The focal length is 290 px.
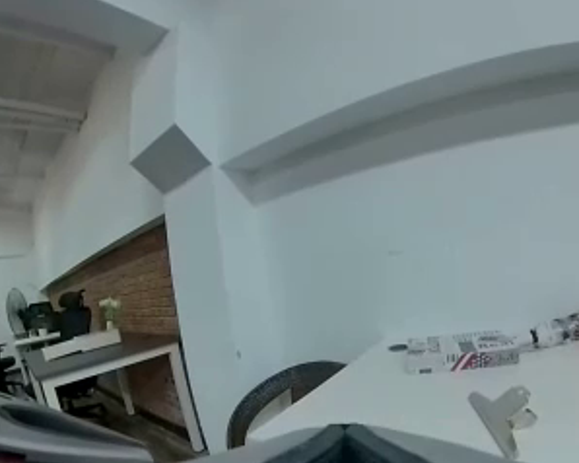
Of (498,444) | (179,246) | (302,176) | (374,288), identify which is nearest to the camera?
(498,444)

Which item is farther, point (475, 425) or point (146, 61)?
point (146, 61)

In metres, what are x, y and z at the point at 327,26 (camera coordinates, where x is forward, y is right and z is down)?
(0.906, 0.102, -0.690)

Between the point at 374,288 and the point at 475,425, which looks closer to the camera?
the point at 475,425

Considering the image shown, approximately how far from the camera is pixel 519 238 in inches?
25.71

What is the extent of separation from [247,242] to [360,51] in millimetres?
793

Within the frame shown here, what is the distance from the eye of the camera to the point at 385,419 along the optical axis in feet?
1.308

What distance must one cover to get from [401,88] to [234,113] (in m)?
0.660

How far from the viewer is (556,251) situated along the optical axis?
58.5 centimetres

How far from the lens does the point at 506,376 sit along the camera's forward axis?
16.88 inches

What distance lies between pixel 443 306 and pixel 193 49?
55.66 inches

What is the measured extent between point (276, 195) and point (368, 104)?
0.521 metres

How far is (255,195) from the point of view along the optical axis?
1287 mm

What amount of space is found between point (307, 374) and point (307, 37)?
3.942ft

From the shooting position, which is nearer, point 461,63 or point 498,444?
point 498,444

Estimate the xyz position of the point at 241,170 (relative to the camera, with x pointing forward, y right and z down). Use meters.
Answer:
(1.277, -0.204, -0.262)

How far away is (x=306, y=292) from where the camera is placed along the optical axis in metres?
1.096

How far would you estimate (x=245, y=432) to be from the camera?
91.8 centimetres

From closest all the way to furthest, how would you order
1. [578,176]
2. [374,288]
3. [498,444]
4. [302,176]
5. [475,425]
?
[498,444]
[475,425]
[578,176]
[374,288]
[302,176]

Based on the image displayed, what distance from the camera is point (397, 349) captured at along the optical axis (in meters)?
0.760

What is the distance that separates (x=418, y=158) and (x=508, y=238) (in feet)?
1.188

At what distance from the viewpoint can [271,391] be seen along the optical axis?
1.008 meters

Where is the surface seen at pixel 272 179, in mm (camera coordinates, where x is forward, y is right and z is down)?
(1231, -69, -213)
